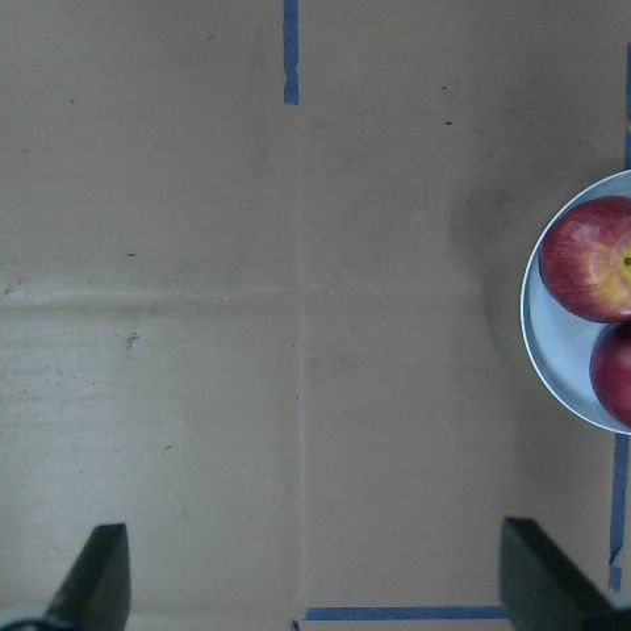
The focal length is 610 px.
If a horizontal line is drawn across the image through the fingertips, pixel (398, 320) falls above it.
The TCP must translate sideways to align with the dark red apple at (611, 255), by 19.0 cm to the right.
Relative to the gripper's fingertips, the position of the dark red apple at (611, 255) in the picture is higher.
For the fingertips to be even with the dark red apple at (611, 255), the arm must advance 20.9 cm.
